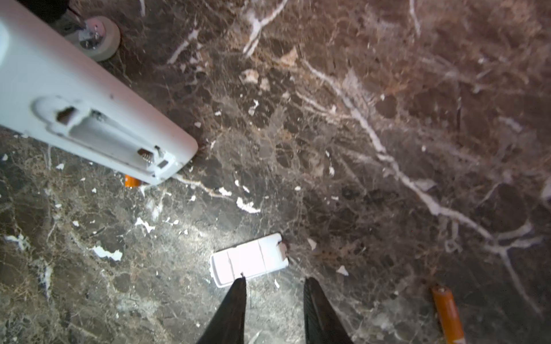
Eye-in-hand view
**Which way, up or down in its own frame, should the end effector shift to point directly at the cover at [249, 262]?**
down

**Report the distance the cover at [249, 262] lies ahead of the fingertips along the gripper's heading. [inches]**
1.8 inches

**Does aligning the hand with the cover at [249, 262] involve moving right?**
no

